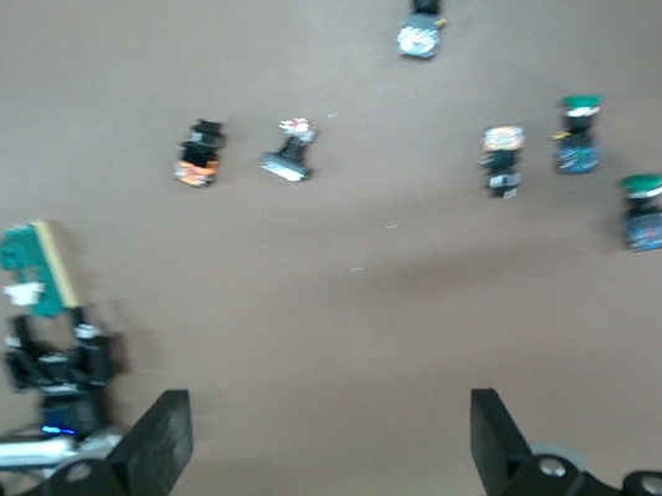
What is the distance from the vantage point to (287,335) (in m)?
0.626

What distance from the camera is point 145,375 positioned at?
0.684 m

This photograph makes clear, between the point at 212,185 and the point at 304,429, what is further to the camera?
the point at 304,429

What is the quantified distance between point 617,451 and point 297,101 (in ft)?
1.897

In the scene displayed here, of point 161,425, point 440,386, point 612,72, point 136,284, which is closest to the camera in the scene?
point 161,425

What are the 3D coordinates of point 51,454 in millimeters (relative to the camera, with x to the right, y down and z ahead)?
(-363, 269, 659)

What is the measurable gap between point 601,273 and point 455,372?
0.683 ft

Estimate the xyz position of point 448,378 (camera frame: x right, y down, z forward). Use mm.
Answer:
(147, 163, 600)

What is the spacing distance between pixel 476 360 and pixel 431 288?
0.108 m

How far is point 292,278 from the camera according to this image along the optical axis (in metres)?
0.604

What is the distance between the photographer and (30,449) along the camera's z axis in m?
0.665

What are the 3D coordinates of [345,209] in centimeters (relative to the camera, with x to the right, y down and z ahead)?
(1.8, -4.5, 56.8)

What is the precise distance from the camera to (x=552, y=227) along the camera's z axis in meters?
0.529

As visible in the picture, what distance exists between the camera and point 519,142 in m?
0.494

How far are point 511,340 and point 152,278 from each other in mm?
459

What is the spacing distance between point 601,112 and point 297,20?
0.343 m

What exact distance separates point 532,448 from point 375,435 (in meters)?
0.200

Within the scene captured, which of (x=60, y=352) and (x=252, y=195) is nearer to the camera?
(x=252, y=195)

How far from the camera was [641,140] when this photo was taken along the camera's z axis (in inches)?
19.22

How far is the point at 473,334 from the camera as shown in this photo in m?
0.580

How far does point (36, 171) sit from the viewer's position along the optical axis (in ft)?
2.061

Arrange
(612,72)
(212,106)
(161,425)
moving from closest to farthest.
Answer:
(161,425) < (612,72) < (212,106)

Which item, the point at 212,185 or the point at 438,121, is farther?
the point at 212,185
